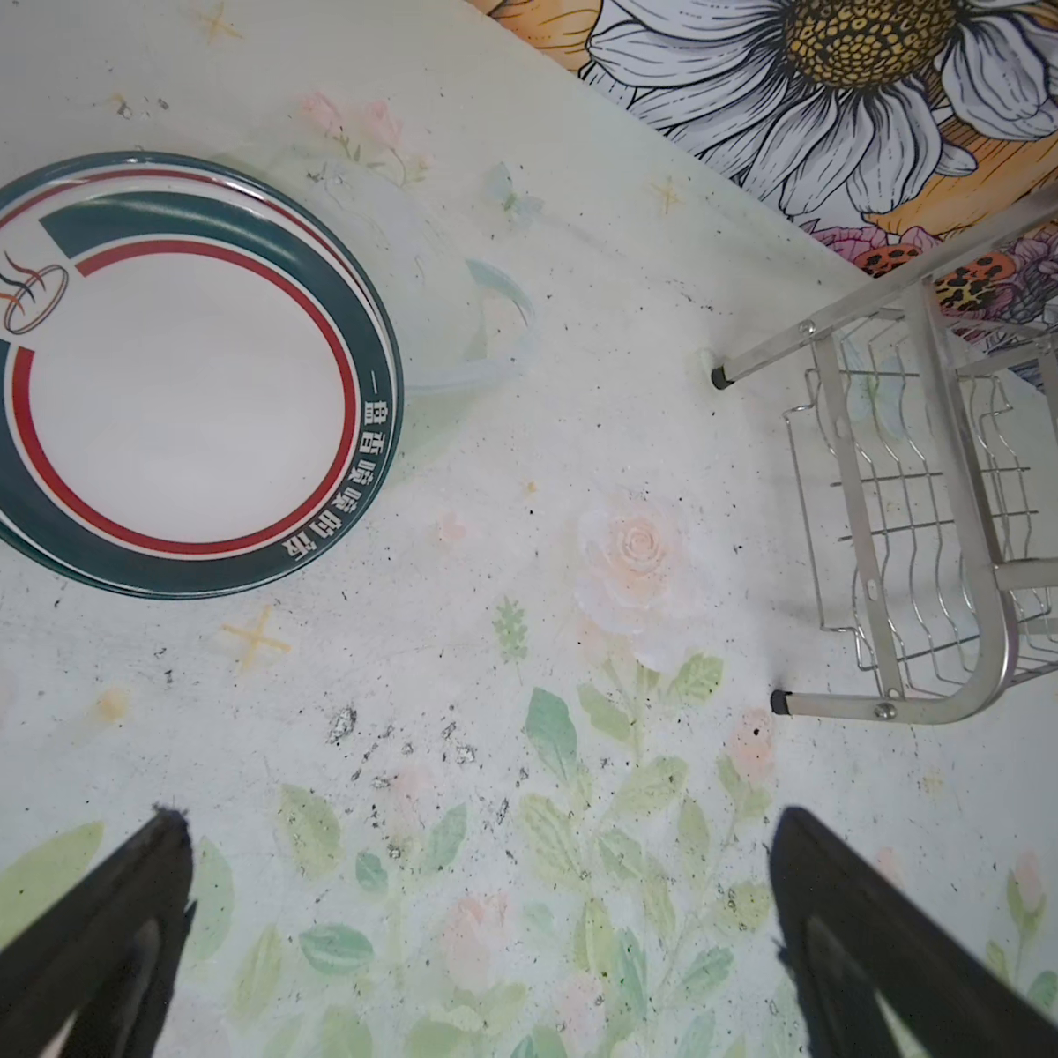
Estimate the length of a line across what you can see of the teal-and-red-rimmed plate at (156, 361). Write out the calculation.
Physical span ≈ 19.8 cm
Edge pixels: (72, 576), (238, 172)
Apparent span = √((238 - 72)² + (576 - 172)²) = 437 px
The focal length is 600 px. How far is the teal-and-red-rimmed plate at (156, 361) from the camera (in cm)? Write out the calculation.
Depth = focal length · physical span / apparent span = 600 · 19.8 / 437 = 27.2 cm
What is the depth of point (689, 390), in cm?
44.5
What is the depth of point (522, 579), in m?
0.359
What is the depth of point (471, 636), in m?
0.339
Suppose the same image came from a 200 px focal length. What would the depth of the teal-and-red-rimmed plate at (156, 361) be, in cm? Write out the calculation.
Depth = focal length · physical span / apparent span = 200 · 19.8 / 437 = 9.1 cm
